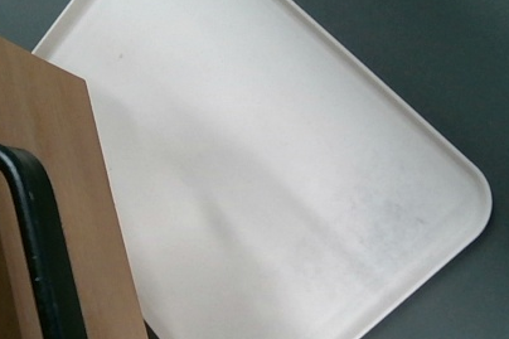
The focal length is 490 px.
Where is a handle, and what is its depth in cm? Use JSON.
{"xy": [53, 282], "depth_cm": 13.9}
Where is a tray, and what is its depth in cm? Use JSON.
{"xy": [261, 194], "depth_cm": 39.3}
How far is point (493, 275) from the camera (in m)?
0.34
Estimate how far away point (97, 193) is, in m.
0.24
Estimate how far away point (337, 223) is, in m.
0.37
